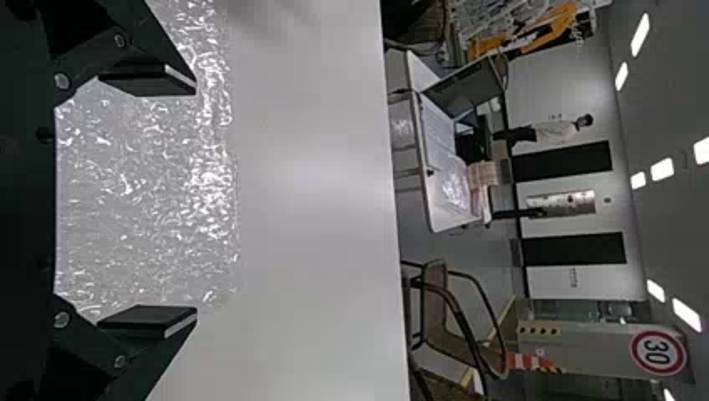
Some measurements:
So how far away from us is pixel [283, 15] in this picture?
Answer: 41.6 cm.
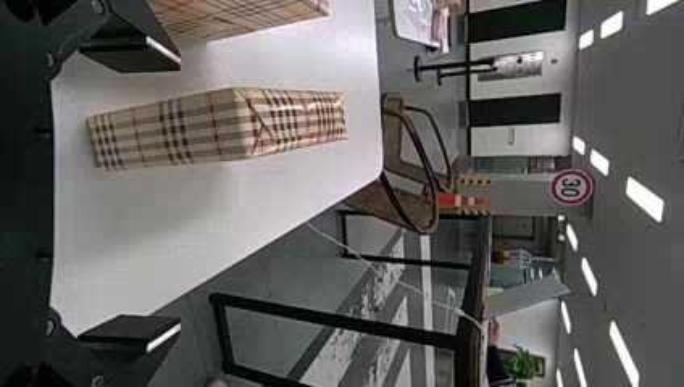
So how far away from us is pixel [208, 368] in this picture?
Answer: 128.9 cm.
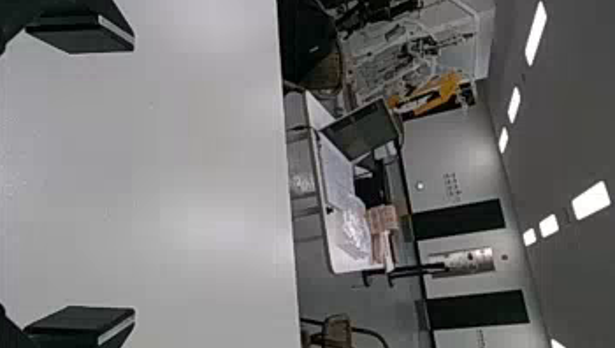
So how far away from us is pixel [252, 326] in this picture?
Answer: 44.5 cm.
